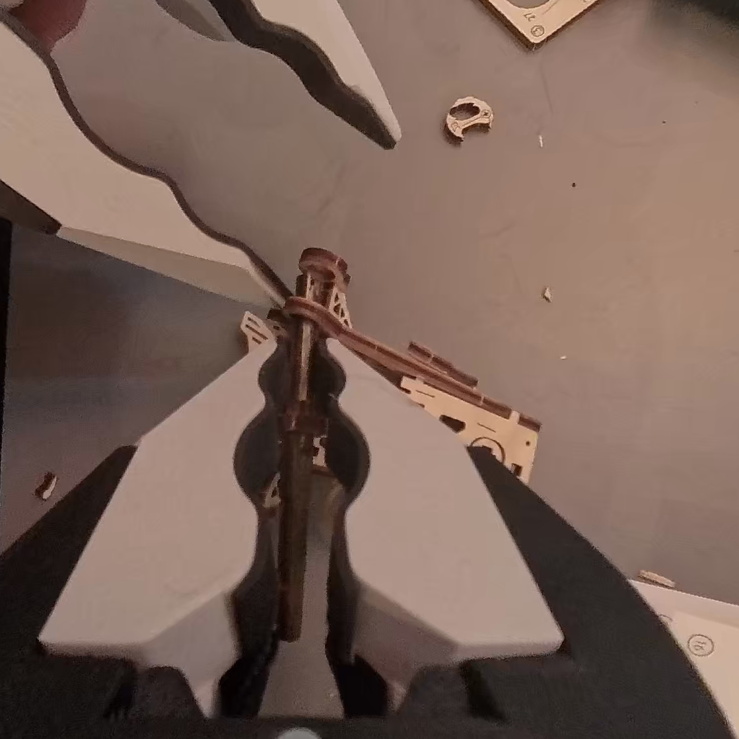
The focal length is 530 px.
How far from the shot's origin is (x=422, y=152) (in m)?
0.221

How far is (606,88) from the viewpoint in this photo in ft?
0.746

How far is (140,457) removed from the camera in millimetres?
86

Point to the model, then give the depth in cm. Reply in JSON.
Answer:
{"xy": [473, 413], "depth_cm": 16.0}

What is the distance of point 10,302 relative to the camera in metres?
0.205

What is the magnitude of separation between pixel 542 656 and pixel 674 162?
212 millimetres

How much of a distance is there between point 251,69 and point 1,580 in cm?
22.9

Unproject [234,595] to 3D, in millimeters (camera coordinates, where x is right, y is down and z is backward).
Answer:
(-18, 29, -66)

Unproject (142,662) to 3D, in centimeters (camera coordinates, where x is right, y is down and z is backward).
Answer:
(-2.7, 3.4, -5.7)

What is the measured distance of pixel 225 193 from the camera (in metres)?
0.218

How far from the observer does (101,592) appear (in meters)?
0.063

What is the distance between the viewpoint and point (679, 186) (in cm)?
21.8

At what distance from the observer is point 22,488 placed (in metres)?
0.188
